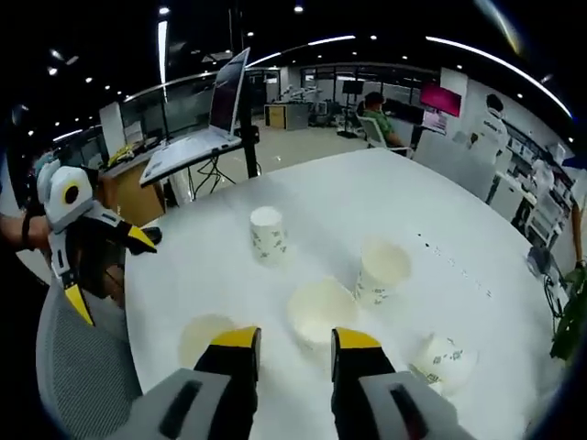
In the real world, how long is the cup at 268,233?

Approx. 10.1 cm.

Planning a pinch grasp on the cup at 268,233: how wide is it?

Approx. 5.5 cm.

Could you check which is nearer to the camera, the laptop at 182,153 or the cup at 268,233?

The cup.

